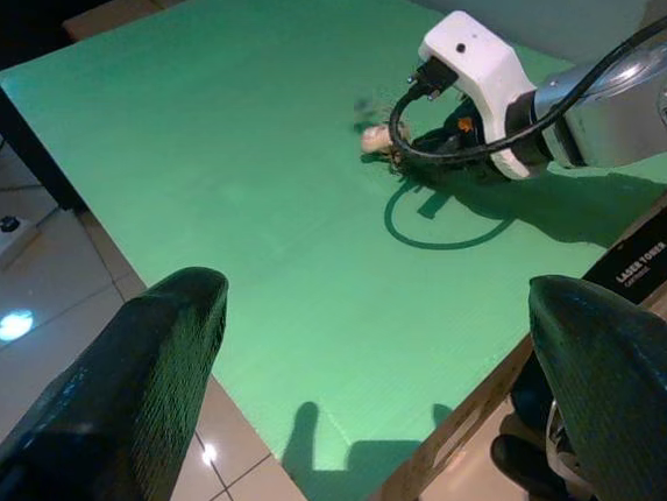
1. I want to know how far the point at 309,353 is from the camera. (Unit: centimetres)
I'd estimate 30.5 centimetres.
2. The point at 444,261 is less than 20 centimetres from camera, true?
nope
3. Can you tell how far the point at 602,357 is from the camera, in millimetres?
About 73 millimetres.
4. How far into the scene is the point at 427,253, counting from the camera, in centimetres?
Somewhere near 35.1 centimetres.
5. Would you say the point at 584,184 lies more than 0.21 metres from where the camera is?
yep
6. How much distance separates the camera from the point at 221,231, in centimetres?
Looks like 37.6 centimetres.
